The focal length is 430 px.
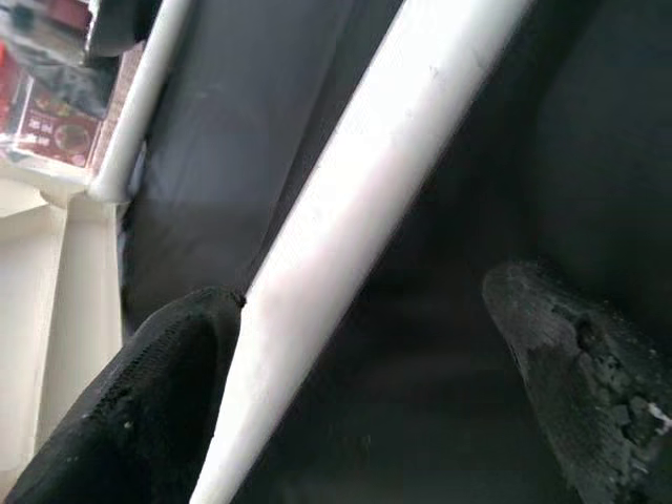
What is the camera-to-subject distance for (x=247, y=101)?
0.289 m

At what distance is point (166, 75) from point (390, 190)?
0.516 meters

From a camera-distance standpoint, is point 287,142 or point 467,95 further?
point 287,142

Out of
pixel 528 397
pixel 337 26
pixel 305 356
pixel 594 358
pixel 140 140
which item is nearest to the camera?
pixel 594 358

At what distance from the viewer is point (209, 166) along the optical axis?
0.338 m

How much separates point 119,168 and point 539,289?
1.915 feet

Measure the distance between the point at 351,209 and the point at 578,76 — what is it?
6.1 cm

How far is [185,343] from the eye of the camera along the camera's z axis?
7.2 cm

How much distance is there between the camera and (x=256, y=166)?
257 millimetres

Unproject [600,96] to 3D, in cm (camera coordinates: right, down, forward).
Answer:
(5.9, -3.4, 9.4)

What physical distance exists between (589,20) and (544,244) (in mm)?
53

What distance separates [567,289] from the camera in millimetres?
76

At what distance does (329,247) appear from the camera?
0.113m

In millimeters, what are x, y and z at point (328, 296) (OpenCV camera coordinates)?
(-2, 13, 115)

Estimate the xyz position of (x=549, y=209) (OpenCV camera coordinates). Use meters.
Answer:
(0.051, -0.009, 0.100)

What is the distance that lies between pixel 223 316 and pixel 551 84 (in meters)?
0.094

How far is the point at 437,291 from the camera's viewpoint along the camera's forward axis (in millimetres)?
121

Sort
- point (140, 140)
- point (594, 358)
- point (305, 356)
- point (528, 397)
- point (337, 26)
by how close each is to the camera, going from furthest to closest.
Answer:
1. point (140, 140)
2. point (337, 26)
3. point (305, 356)
4. point (528, 397)
5. point (594, 358)

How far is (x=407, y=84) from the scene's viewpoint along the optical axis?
102 mm

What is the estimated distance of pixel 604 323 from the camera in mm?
64

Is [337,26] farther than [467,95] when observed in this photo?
Yes

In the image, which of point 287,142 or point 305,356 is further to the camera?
point 287,142
